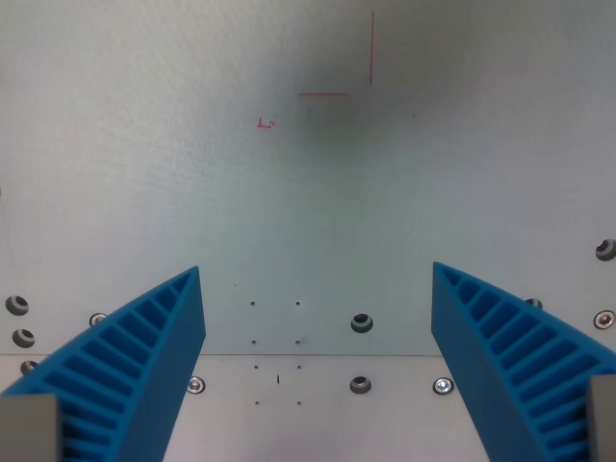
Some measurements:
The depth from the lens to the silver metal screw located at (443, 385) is 0.50 m.
